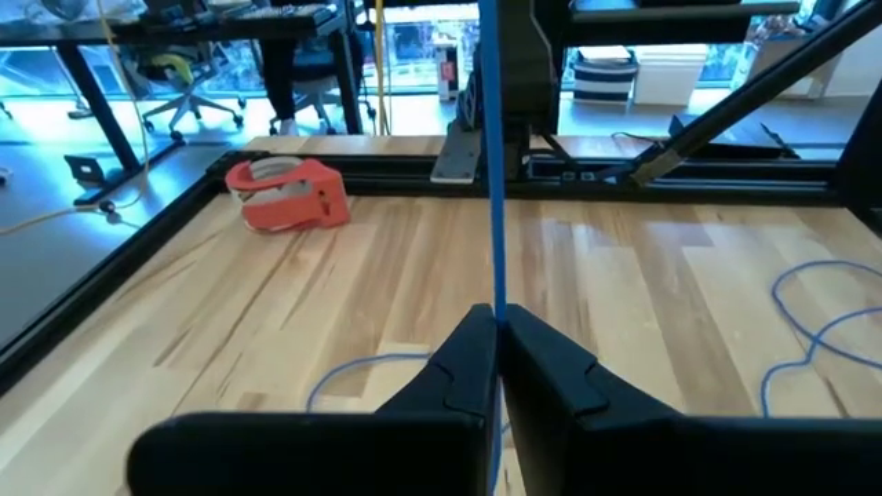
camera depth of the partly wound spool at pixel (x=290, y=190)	462 millimeters
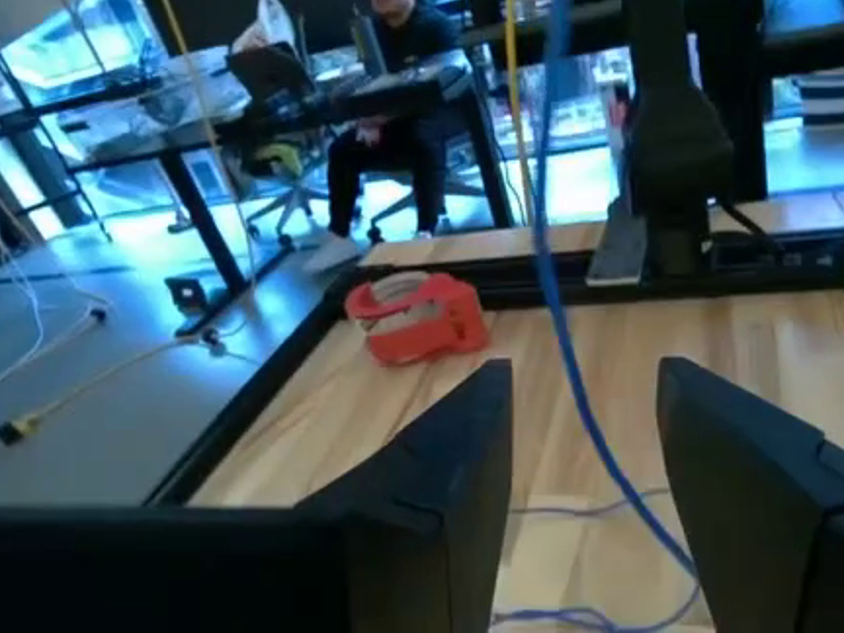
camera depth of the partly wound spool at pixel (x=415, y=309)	558 millimeters
